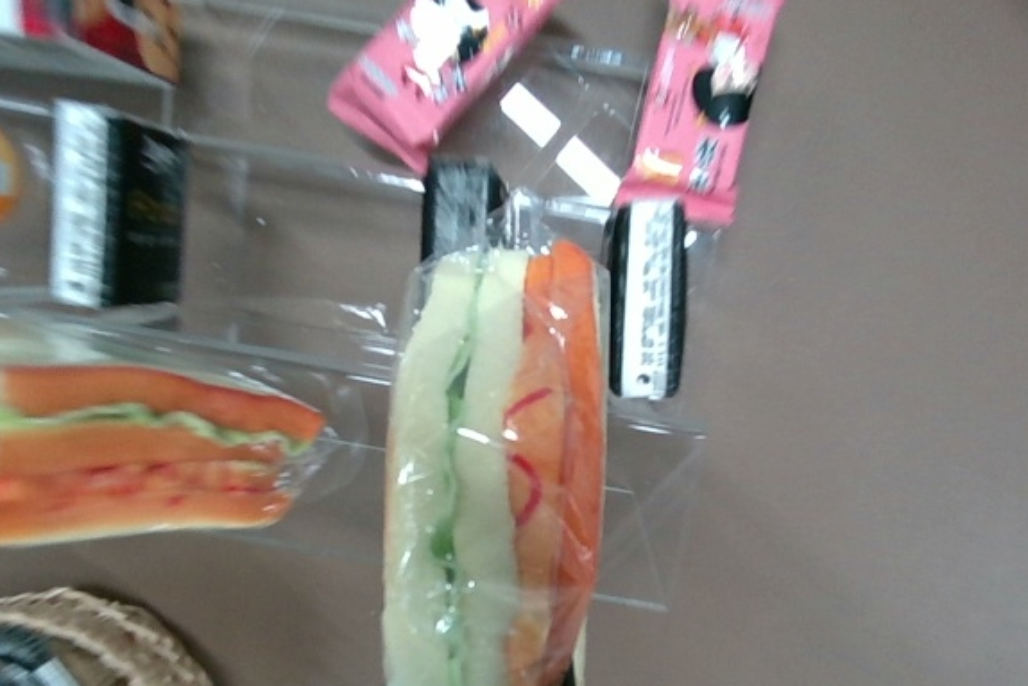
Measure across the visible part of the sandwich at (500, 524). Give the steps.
Actual size ≈ 4.1 cm
Endpoints: (386, 521), (600, 528)
Apparent size = √((600 − 386)² + (528 − 521)²) = 214 px
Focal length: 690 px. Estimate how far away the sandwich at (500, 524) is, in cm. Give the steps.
Depth = focal length × actual size / apparent size = 690 × 4.1 / 214 = 13.2 cm
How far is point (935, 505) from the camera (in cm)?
41.8
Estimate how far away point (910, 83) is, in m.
0.373
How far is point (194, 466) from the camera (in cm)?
21.6
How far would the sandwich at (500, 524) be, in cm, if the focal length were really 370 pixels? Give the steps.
Depth = focal length × actual size / apparent size = 370 × 4.1 / 214 = 7.1 cm
